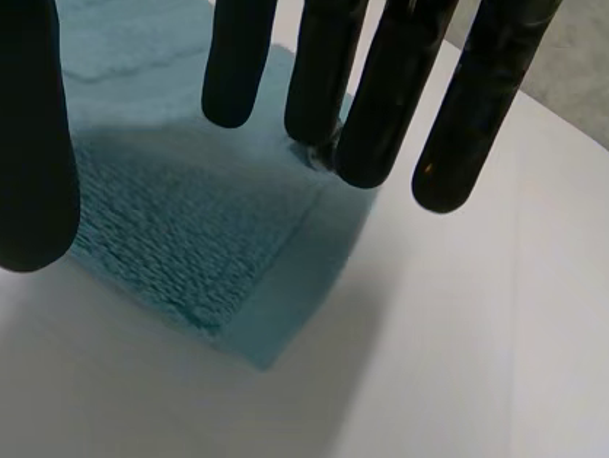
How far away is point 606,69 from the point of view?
563 millimetres

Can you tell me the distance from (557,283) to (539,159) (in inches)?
7.01

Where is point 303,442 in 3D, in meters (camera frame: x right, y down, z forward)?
(0.000, 0.060, 0.163)

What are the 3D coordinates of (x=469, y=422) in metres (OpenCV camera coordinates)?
(0.057, 0.067, 0.206)

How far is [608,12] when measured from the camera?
1.777 feet

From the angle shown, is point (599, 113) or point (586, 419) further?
point (599, 113)

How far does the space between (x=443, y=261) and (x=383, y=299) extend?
0.057 m

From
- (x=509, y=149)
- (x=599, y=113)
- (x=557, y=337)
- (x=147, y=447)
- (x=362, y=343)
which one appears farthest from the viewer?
(x=599, y=113)

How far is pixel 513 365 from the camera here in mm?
242

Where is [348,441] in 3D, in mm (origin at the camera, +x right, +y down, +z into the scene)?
(13, 63, 172)

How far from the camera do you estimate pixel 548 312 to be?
0.930 ft

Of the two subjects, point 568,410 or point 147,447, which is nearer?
point 147,447

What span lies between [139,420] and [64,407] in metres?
0.019

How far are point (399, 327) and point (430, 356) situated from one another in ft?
0.050

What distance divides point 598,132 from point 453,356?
0.455m

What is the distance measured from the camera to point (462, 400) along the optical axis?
0.212 metres

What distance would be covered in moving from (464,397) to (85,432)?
13.7 centimetres

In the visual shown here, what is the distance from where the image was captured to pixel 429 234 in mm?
287

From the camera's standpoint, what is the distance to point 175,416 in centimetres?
14.7

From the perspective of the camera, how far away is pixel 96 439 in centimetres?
13.2

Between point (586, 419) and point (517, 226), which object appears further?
point (517, 226)

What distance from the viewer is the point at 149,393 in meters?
0.147

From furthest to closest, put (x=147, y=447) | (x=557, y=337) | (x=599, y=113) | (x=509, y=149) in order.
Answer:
(x=599, y=113) → (x=509, y=149) → (x=557, y=337) → (x=147, y=447)
